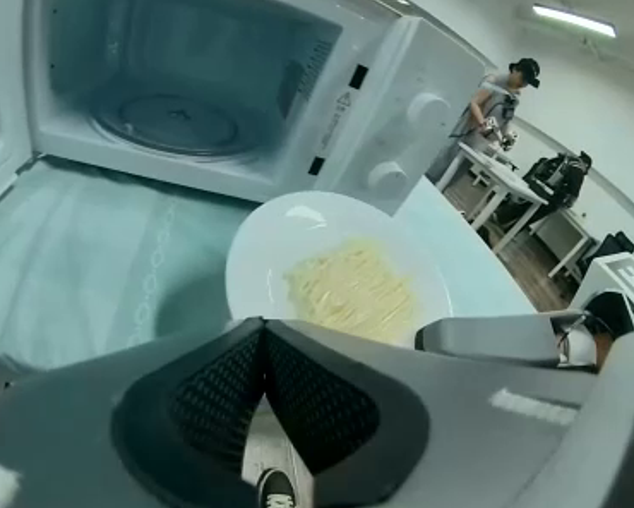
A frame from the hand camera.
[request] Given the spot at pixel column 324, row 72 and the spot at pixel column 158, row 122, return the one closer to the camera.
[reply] spot at pixel column 324, row 72
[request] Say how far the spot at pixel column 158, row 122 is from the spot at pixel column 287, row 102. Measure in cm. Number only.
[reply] 17
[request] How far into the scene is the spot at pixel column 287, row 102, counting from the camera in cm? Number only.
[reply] 30
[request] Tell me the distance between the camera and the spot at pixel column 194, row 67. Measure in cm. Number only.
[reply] 32
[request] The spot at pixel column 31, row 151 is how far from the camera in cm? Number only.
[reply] 15
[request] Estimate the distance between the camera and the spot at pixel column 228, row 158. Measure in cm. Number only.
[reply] 27
